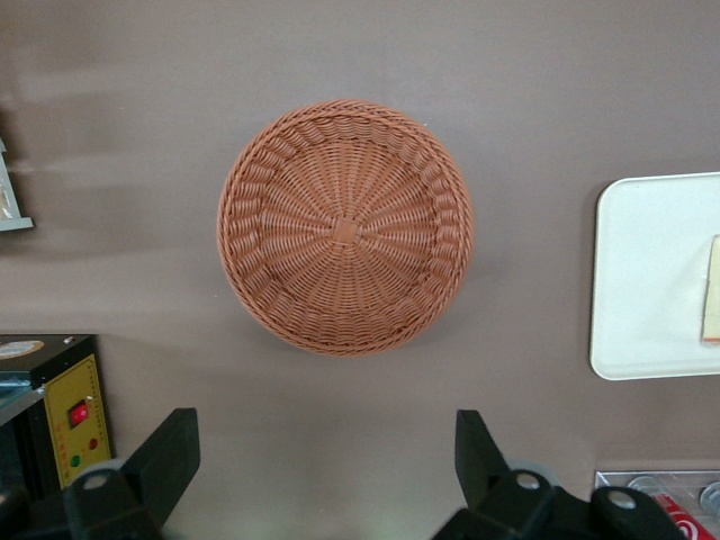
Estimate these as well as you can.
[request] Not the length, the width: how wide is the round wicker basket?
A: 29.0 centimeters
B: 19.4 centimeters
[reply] A
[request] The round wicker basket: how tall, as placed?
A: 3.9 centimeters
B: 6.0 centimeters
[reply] B
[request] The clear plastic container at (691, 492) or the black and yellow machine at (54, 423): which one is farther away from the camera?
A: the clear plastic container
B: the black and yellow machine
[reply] A
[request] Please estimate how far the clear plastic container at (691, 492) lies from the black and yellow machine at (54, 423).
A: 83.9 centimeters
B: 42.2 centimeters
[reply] A
